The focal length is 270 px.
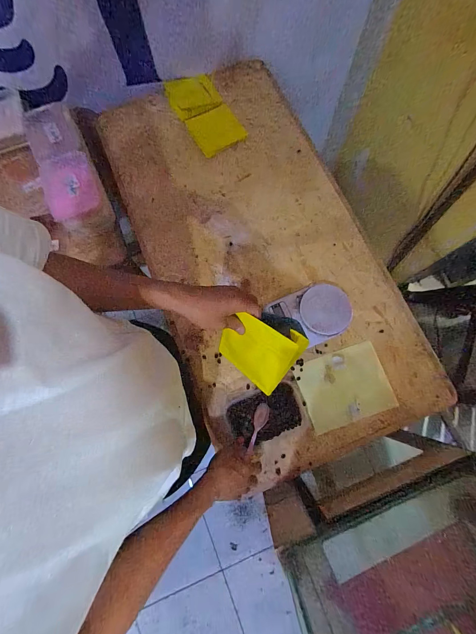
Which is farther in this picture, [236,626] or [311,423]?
[236,626]

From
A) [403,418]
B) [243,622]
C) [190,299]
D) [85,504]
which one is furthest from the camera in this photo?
[243,622]

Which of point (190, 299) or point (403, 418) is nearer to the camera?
point (190, 299)

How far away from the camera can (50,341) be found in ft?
0.747

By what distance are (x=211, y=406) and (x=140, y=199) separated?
609mm

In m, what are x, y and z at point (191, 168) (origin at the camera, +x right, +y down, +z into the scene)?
(-0.139, -0.446, 0.817)

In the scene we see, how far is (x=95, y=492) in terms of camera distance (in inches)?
8.28

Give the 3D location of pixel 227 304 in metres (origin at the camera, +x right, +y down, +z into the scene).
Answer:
(-0.015, -0.018, 0.403)

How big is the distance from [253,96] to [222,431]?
3.199ft

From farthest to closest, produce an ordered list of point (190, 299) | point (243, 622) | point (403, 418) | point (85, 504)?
point (243, 622), point (403, 418), point (190, 299), point (85, 504)

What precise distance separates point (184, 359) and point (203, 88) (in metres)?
0.815

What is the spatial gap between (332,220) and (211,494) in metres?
0.713

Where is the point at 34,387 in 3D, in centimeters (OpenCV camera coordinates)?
(-14.3, 5.0, 19.1)

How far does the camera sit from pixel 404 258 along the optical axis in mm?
1084

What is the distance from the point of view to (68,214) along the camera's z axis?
2.267ft

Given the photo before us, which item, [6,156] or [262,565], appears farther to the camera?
[262,565]

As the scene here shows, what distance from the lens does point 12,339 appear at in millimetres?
191

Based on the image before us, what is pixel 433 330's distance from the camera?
1.319 m

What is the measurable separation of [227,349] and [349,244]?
467mm

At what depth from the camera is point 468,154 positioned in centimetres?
80.5

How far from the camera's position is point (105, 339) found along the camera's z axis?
331mm

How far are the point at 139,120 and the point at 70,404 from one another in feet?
2.981

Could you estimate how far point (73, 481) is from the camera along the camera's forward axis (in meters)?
0.197
